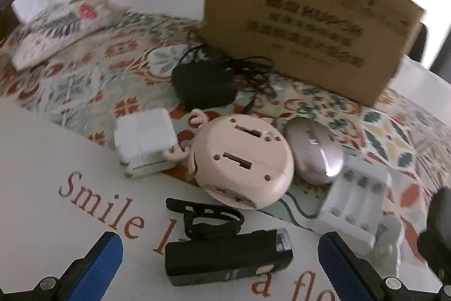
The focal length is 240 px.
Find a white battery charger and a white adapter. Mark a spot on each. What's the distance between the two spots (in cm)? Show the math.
White battery charger: pixel (354, 203), depth: about 16.0 cm
White adapter: pixel (144, 143), depth: about 15.3 cm
Offset across the image: about 16.0 cm
Depth offset = 16.0 - 15.3 = 0.7 cm
Distance = sqrt(offset across the image^2 + depth offset^2) = sqrt(16.0^2 + 0.7^2) = 16.0 cm
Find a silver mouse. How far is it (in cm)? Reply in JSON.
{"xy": [316, 151], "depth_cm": 16.5}
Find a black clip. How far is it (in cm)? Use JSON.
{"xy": [204, 219], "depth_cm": 14.5}
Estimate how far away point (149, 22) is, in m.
0.344
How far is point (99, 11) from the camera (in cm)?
29.5
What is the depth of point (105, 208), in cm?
15.5
